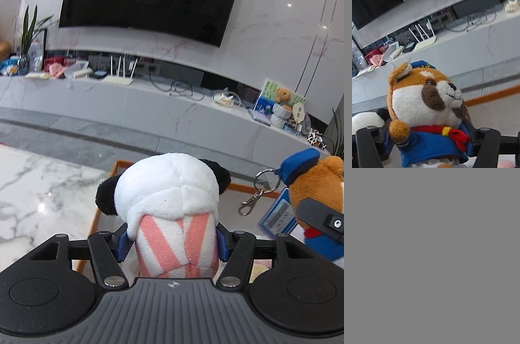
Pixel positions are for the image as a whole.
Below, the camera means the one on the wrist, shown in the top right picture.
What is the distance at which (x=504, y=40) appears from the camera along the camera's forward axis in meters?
1.201

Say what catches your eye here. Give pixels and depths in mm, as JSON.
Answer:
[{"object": "dog plush", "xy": [427, 107], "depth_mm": 115}]

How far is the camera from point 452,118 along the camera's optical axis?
0.388ft

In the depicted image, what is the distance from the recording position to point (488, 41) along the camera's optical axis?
123.9cm

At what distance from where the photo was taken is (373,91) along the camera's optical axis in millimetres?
1813

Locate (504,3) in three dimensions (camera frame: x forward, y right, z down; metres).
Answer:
(1.295, 0.545, -0.623)

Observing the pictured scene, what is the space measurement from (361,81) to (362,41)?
1.380ft

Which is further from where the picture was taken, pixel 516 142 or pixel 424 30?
pixel 424 30

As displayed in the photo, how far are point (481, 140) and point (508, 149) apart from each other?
0.016 m

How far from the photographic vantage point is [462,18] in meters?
1.479

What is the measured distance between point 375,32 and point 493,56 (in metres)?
1.119

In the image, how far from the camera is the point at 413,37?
1614 millimetres

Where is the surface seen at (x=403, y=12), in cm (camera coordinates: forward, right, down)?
(150.9, -28.0, -61.5)

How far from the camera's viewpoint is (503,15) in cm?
118.2

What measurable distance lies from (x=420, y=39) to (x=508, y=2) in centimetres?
79.8

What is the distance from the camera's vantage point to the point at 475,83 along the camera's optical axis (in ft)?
4.177

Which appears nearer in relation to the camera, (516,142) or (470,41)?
(516,142)
